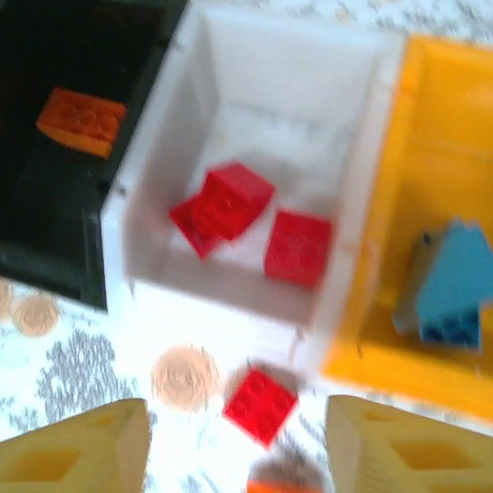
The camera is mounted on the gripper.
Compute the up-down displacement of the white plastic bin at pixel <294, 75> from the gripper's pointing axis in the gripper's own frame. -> 6.4 centimeters up
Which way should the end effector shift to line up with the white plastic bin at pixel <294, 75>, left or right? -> right
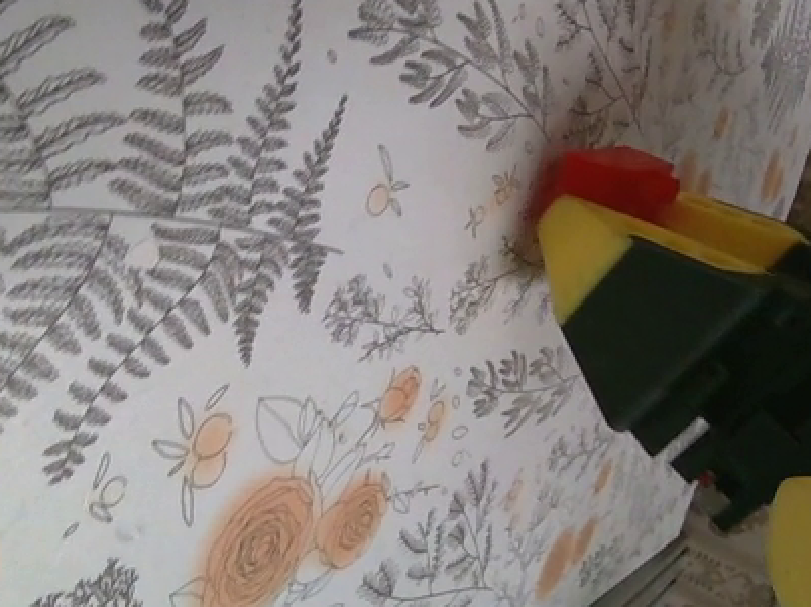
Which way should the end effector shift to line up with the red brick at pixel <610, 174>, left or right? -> right
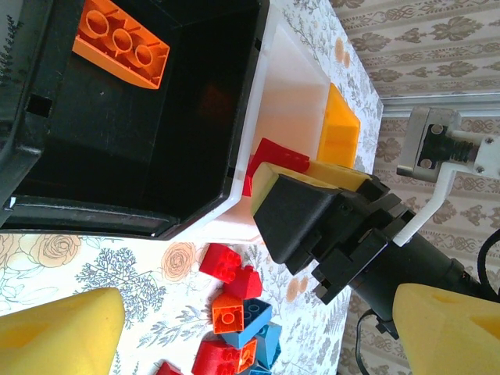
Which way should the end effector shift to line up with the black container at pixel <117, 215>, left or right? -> left
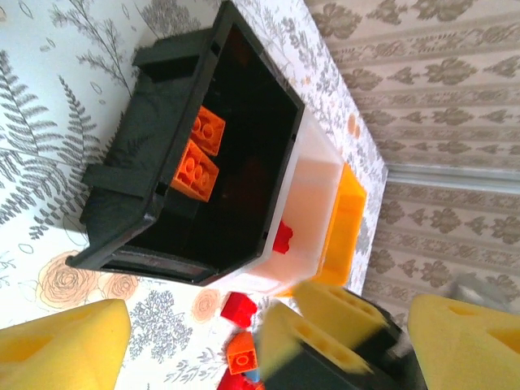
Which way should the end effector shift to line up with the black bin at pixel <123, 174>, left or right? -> left
